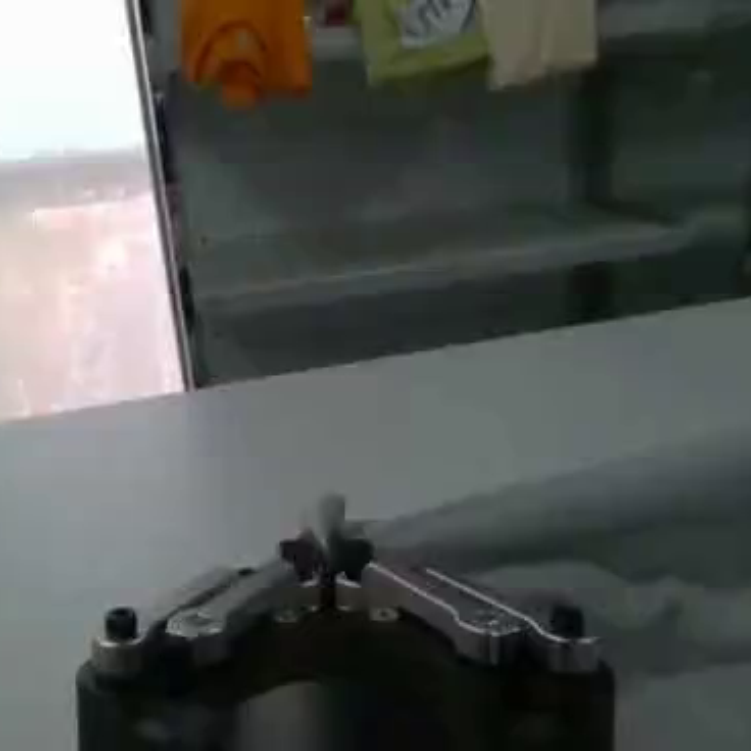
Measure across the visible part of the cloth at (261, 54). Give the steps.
Actual size ~ 18.0 cm
Edges: (182, 54), (309, 54)
Size in pixels = 309 - 182 = 127 px
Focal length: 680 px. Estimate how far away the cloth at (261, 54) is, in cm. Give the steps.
Depth = focal length * actual size / size in pixels = 680 * 18.0 / 127 = 96.4 cm
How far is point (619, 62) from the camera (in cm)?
135.1
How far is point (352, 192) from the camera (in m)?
1.430
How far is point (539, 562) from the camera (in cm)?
30.5
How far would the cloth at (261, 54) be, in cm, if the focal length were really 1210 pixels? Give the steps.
Depth = focal length * actual size / size in pixels = 1210 * 18.0 / 127 = 171.5 cm
